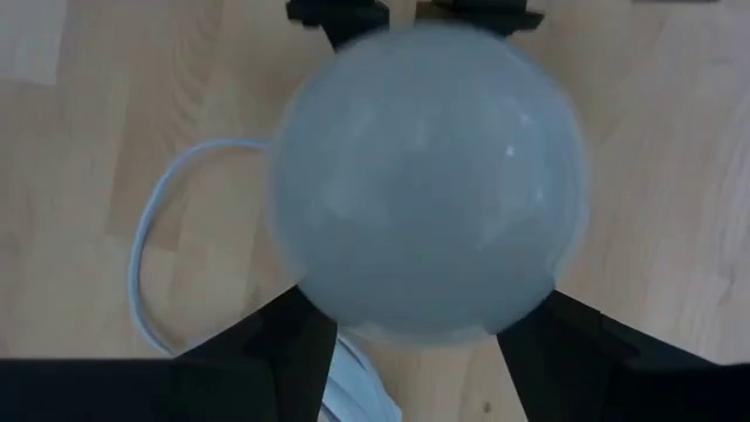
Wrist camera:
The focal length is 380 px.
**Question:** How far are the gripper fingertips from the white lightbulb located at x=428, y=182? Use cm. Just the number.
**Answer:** 4.9

